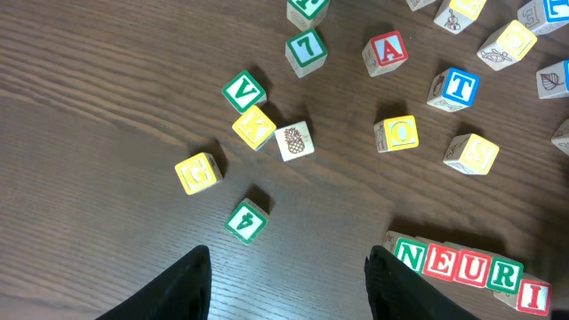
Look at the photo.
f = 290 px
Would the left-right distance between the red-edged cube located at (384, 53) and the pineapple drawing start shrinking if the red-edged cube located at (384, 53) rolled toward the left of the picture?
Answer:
yes
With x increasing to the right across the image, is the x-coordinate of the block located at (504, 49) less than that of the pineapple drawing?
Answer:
no
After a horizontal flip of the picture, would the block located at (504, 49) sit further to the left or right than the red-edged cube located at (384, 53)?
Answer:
left
